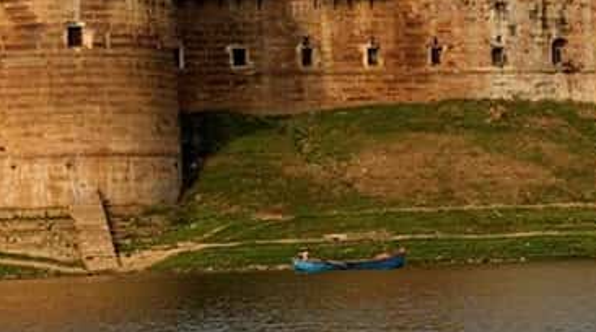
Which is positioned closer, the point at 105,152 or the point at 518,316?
the point at 518,316

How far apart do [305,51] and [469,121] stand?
726 cm

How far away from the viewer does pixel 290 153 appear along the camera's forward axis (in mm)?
68734

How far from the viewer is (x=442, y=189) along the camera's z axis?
65.5 meters

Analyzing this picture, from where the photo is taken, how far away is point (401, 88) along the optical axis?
247 ft

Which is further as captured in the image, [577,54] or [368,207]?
[577,54]

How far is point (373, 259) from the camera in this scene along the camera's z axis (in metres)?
56.2

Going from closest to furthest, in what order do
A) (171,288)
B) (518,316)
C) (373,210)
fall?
1. (518,316)
2. (171,288)
3. (373,210)

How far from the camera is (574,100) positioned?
76.8 metres

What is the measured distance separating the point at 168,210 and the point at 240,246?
610 centimetres

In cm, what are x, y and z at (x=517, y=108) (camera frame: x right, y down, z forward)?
(874, -231, 7473)

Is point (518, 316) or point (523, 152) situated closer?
point (518, 316)

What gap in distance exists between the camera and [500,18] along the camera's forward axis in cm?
7682

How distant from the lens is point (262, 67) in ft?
243

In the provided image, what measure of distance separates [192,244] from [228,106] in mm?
14529

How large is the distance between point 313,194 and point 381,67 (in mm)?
12229

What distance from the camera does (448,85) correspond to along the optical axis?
249 ft

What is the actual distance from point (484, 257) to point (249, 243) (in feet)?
24.8

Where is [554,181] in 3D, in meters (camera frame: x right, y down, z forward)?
(9.14, 0.55, 66.84)

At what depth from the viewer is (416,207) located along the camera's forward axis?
6396 cm

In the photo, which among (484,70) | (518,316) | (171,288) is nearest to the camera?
(518,316)

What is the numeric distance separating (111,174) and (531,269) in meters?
16.7

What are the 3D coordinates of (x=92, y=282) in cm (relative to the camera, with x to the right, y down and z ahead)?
(-605, 342, 5494)
